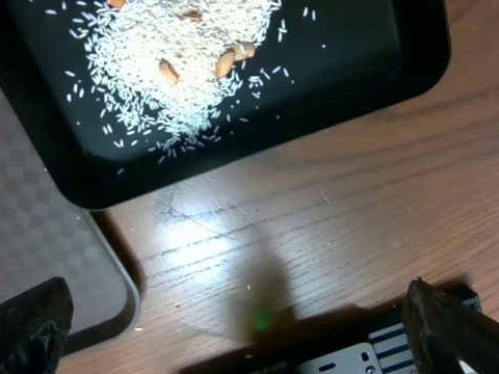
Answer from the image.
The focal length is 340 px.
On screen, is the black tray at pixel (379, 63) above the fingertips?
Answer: yes
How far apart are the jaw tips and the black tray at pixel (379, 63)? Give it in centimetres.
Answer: 22.6 cm
